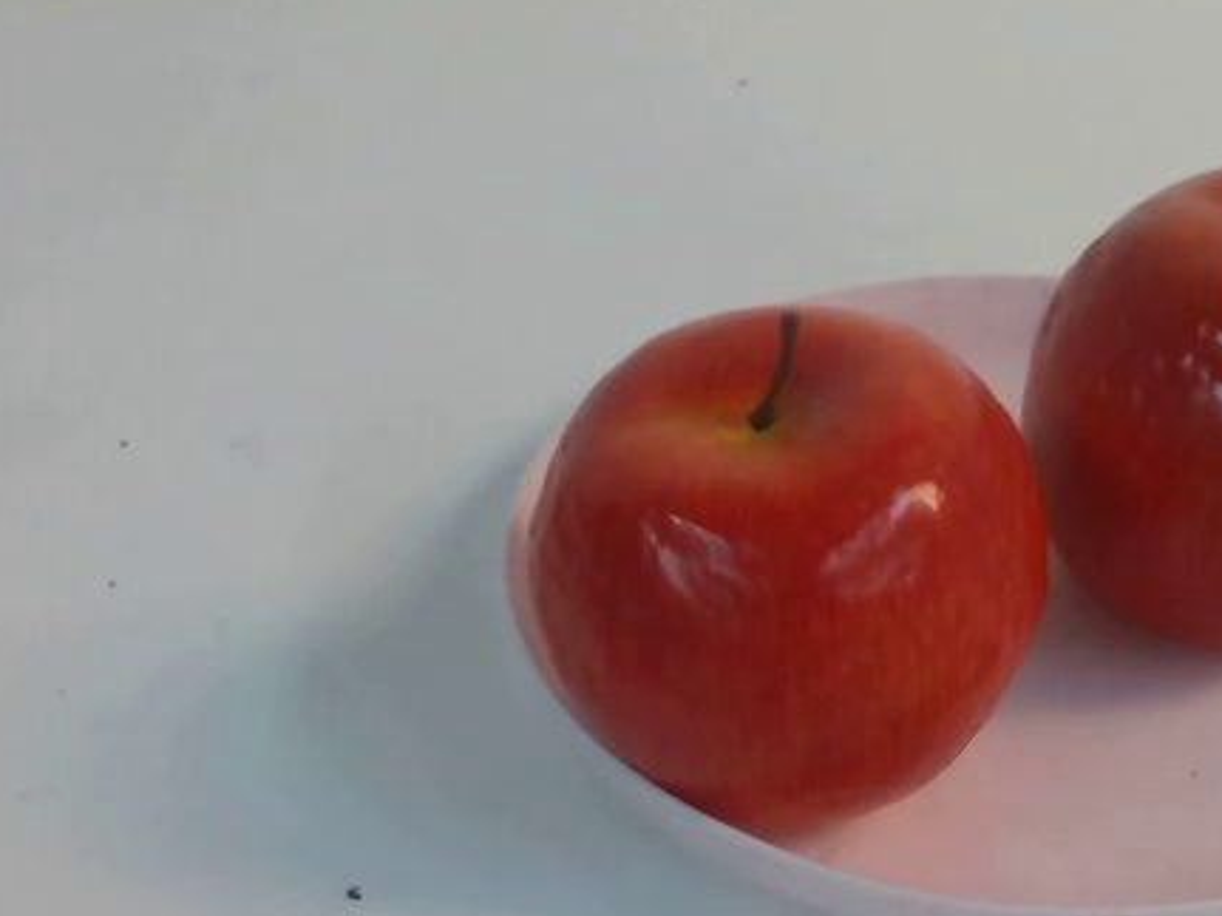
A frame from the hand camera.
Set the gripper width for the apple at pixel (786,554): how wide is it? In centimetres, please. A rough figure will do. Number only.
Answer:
8
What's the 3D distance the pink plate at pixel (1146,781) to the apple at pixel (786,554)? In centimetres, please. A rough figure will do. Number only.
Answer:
9
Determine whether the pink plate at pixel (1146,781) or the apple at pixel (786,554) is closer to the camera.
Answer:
apple
